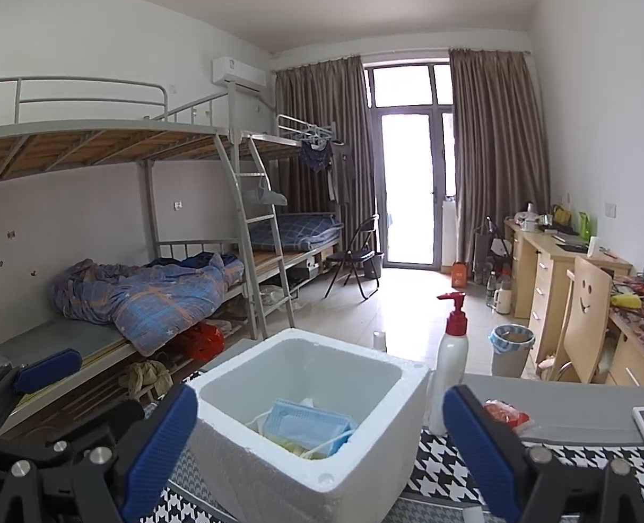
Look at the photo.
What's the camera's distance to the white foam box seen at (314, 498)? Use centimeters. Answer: ~16.0 centimeters
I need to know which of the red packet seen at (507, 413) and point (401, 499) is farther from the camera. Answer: The red packet seen at (507, 413)
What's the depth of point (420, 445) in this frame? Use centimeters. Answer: ~37.1 centimeters
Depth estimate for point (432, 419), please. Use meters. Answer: ~0.383 meters
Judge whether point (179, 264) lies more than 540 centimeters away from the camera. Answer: No
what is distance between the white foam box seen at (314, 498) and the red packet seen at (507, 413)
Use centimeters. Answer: ~34.5 centimeters
